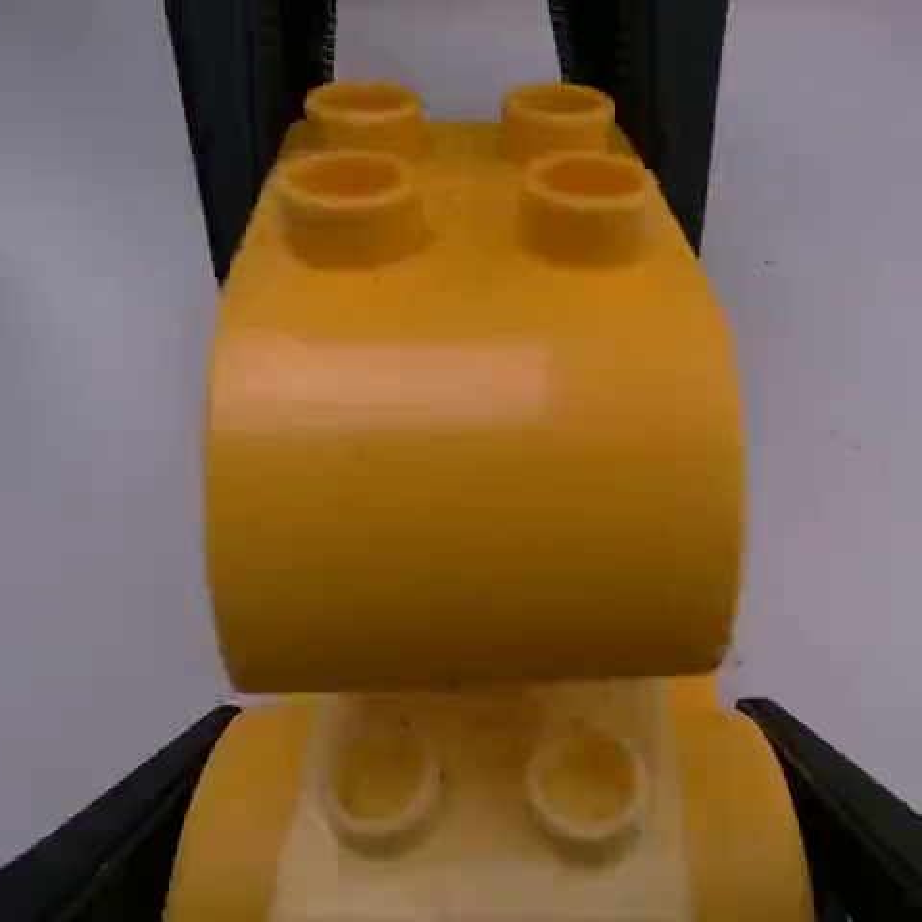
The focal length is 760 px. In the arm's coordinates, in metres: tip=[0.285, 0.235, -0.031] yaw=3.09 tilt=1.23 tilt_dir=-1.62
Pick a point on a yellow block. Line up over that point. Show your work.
Yellow block: at (477, 442)
Spot straight below the gripper: (499, 746)
Offset right in the picture ≈ -0.002 m
Offset up in the picture ≈ -0.008 m (measured parallel to the ground, though from here the point appears above the landing spot)
Picture right, in the arm's axes = (cos(yaw), sin(yaw)) = (cos(3.09), sin(3.09)) = (-0.999, 0.052)
Picture up, in the arm's axes = (-sin(yaw), cos(yaw)) = (-0.052, -0.999)
Move = offset right × picture right + offset up × picture up = -0.002 × (-0.999, 0.052) + (-0.008) × (-0.052, -0.999) = (0.002, 0.008) m
Target = tip + move = (0.285, 0.235) + (0.002, 0.008) = (0.287, 0.243) m
Distance to move = √(0.002² + 0.008²) = 0.008 m
Already lined up (within 0.02 m)? 0.008 < 0.02, so yes
